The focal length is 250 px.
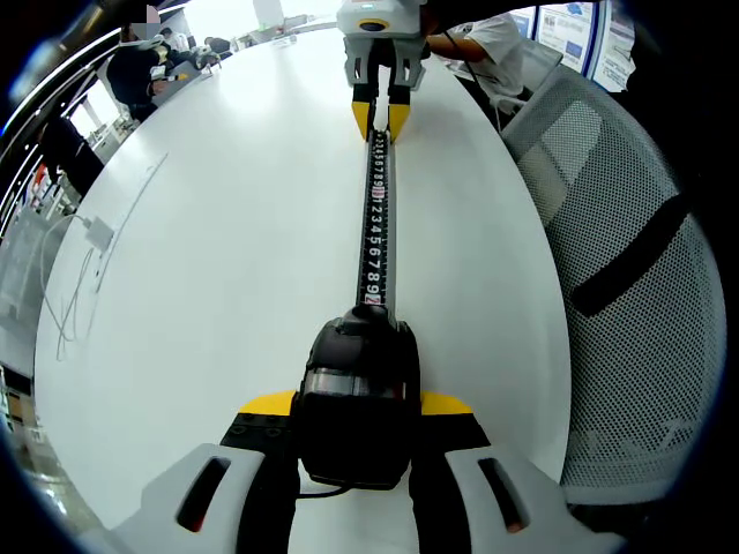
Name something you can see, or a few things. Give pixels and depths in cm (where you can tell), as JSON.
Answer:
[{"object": "black tape measure case", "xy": [356, 394], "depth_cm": 7.4}, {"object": "blade", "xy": [378, 221], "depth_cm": 20.1}, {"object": "mesh chair", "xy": [647, 313]}]

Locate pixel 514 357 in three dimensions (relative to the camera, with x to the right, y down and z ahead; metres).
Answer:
(0.118, 0.058, 0.159)

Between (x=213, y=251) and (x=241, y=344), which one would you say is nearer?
(x=241, y=344)

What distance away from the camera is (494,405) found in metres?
0.146

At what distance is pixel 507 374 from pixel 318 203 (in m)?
0.223

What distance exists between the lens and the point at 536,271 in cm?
18.4

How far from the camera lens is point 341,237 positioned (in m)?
0.205

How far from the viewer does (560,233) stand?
20.7 cm

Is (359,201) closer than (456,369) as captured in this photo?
No

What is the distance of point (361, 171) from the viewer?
0.237 meters

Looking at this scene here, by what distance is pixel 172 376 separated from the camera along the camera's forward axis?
160 mm

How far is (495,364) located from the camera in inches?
6.23

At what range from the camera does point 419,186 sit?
0.740 feet

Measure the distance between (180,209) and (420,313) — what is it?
1.032 ft

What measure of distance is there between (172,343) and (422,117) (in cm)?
41.1

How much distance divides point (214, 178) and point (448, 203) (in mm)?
292

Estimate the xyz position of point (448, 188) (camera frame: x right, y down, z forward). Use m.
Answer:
(0.085, -0.095, 0.223)

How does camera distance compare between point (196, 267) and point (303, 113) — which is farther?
point (303, 113)
